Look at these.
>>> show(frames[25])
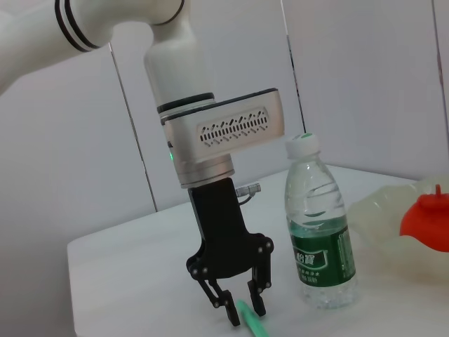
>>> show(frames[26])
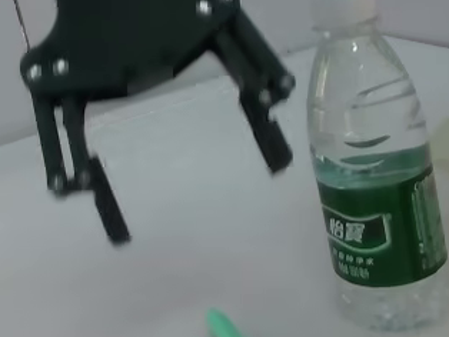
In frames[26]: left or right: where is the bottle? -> right
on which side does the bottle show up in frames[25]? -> right
